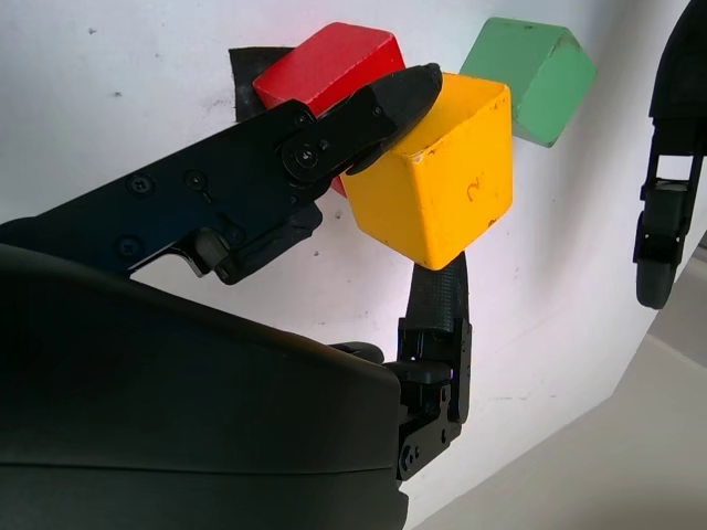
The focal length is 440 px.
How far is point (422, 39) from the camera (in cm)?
22.4
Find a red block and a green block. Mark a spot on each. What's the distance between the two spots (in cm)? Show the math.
Red block: at (343, 57), depth ~ 16.4 cm
Green block: at (538, 60), depth ~ 21.2 cm
Gap across the image ~ 9.7 cm
Depth gap = 21.2 - 16.4 = 4.8 cm
Total distance = sqrt(gap across the image**2 + depth gap**2) = sqrt(9.7**2 + 4.8**2) = 10.8 cm
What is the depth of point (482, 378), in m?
0.484
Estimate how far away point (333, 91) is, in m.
0.157
